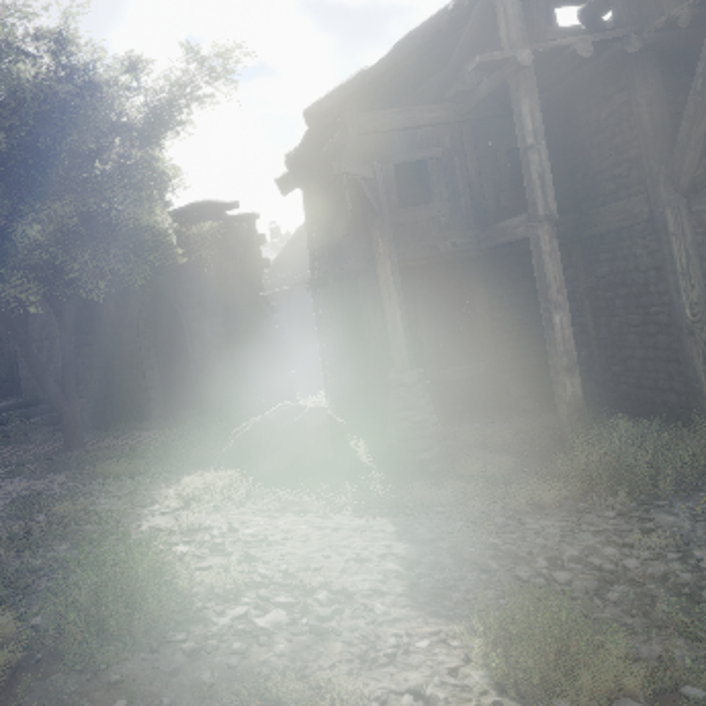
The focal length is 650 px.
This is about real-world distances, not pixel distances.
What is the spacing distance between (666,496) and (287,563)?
15.6 ft

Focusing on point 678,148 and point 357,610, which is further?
point 678,148

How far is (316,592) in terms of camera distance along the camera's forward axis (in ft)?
21.5

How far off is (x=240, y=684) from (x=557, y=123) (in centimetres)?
1253

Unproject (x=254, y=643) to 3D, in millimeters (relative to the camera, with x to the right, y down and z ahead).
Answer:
(-853, 2400, 5679)

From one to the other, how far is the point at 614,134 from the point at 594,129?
0.61m

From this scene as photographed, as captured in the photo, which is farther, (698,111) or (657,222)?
(657,222)

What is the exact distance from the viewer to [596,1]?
15654 mm

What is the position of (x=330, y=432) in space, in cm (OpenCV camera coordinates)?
(-42, 126, 1093)

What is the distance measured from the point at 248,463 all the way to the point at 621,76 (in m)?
9.55

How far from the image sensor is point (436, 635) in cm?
589

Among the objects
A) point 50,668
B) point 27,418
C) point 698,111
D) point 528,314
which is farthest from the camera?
point 27,418

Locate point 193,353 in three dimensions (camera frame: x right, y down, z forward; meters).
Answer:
(-5.10, -0.06, 20.35)

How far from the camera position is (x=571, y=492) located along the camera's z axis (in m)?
8.81

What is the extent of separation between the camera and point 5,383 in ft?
76.7

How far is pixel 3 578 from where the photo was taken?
7357 mm

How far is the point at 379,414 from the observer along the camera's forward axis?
43.6 ft

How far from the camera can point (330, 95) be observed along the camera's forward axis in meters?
12.8

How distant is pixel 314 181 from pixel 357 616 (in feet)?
41.5

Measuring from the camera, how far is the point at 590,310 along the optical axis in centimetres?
1416

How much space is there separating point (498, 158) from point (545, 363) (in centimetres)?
531

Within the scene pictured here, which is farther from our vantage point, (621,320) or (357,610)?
(621,320)

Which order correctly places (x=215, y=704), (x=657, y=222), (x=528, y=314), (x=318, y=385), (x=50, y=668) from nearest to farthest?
1. (x=215, y=704)
2. (x=50, y=668)
3. (x=657, y=222)
4. (x=528, y=314)
5. (x=318, y=385)
